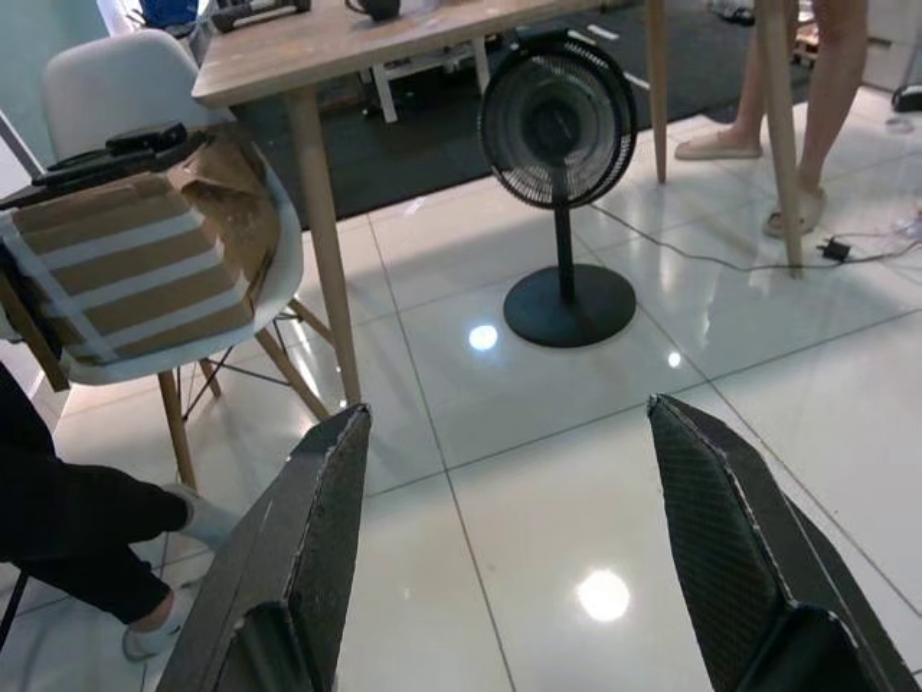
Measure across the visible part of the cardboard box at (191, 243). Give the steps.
Physical size ≈ 38.2 cm
Endpoints: (40, 302), (274, 212)
Size in pixels = sqrt((274 - 40)^2 + (302 - 212)^2) = 251 px
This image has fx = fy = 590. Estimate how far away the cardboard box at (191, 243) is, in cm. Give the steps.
Depth = focal length * physical size / size in pixels = 590 * 38.2 / 251 = 89.8 cm
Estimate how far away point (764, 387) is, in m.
1.14
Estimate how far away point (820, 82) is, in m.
1.39
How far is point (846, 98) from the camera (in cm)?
138.6
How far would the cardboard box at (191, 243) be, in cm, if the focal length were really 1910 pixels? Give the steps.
Depth = focal length * physical size / size in pixels = 1910 * 38.2 / 251 = 290.7 cm
